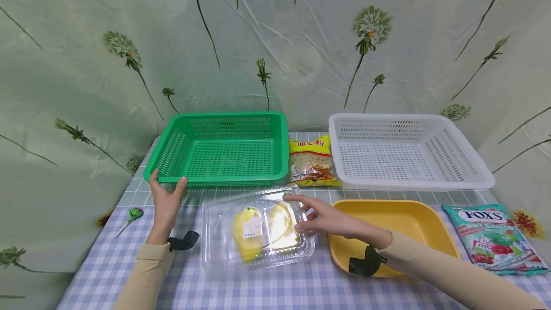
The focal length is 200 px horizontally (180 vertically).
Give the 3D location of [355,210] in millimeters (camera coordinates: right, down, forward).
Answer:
(178, 140, 462)

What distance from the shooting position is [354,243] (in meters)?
0.46

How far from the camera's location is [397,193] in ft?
1.78

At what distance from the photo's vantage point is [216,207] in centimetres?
52.9

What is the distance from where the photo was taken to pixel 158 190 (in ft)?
1.43

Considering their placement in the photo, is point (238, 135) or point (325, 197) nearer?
point (325, 197)

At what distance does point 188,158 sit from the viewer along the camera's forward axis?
62.9 centimetres

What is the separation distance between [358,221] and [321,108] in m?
0.43

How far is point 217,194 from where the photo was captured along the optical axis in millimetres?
558

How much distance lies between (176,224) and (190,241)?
112mm

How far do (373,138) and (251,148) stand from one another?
0.39 m

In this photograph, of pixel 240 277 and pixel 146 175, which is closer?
pixel 240 277

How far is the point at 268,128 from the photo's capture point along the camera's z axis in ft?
2.43

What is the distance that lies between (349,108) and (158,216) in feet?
1.98

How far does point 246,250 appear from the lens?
1.338 feet

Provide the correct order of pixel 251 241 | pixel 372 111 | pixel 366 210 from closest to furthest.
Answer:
pixel 251 241, pixel 366 210, pixel 372 111

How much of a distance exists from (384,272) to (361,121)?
17.08 inches

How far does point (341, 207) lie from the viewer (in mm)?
463

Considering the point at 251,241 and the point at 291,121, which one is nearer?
the point at 251,241

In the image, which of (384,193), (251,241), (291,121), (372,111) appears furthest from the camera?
(291,121)

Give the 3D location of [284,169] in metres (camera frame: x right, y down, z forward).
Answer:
(0.014, 0.039, 0.489)

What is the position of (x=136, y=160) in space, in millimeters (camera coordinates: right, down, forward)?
(-454, 19, 644)

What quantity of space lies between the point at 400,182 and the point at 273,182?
35.4cm
